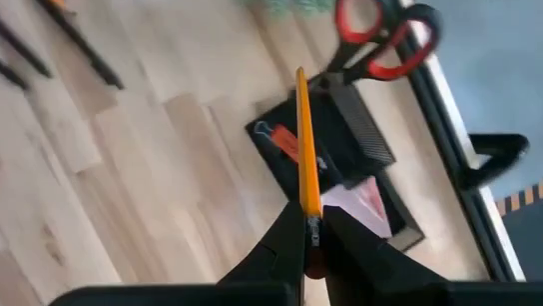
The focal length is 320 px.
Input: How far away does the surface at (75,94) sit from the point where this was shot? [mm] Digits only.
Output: 362
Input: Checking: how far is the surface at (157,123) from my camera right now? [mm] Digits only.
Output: 369
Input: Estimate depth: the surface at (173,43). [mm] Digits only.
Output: 364
